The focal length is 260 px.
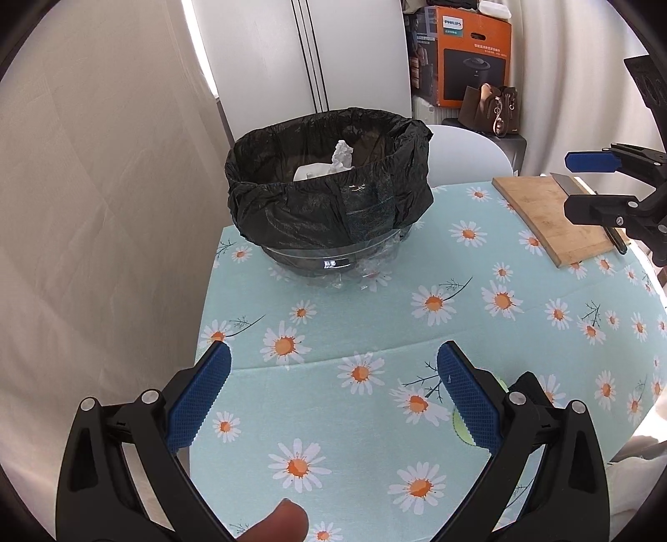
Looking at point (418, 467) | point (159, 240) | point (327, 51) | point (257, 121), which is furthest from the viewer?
point (257, 121)

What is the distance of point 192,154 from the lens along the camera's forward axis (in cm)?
74.7

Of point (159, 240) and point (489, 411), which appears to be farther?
point (159, 240)

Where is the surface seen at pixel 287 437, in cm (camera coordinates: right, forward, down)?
(-5.1, 24.1, 18.7)

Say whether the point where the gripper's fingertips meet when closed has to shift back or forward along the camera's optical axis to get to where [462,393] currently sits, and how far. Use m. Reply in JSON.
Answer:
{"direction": "back", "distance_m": 0.048}

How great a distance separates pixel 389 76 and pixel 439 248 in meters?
1.185

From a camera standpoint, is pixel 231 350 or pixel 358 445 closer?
pixel 358 445

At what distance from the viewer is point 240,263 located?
42.6 centimetres

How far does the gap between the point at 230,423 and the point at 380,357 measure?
7.98 inches

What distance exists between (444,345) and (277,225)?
0.185 m

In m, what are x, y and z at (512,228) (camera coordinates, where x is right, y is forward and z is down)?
(0.327, 0.382, -0.078)

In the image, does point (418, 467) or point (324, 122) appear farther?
point (324, 122)

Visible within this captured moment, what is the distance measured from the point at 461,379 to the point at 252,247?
421mm

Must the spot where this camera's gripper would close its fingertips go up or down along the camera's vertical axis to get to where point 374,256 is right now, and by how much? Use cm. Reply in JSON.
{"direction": "up", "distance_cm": 5.2}

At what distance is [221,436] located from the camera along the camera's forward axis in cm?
24.5

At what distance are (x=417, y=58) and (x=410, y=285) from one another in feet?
4.220

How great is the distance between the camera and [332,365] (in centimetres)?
29.1

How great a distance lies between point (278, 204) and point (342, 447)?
0.255 meters

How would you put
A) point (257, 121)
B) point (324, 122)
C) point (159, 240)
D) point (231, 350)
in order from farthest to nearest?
1. point (257, 121)
2. point (159, 240)
3. point (324, 122)
4. point (231, 350)

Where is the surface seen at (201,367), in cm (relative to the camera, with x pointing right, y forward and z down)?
(-5.1, 8.6, 3.7)

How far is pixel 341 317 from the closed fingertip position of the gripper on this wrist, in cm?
20.3

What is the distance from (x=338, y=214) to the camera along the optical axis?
0.752ft

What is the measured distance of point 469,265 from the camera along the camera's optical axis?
34.9cm

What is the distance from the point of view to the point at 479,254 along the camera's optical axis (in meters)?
0.358

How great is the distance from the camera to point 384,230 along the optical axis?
0.855 feet

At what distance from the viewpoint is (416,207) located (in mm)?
259

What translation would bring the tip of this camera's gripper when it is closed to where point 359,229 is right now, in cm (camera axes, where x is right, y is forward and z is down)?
(2.6, 11.6, -7.5)
